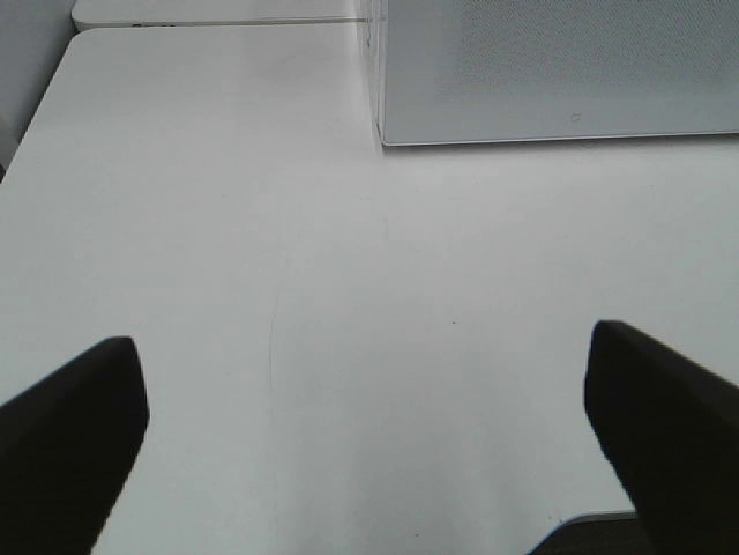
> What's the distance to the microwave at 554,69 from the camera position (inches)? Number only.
18.8
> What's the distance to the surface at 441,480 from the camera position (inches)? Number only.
13.8
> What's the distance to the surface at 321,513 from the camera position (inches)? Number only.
13.3
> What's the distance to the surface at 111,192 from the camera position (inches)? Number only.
20.0
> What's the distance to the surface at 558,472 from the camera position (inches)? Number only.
13.9
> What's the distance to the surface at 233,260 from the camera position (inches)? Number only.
18.0
